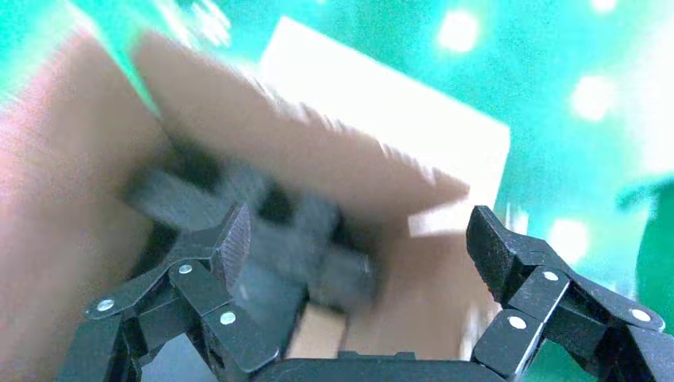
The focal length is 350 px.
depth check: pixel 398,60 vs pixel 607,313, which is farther pixel 398,60
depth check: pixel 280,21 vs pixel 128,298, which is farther pixel 280,21
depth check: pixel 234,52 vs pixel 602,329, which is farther pixel 234,52
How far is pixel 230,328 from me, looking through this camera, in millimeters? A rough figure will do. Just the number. 79
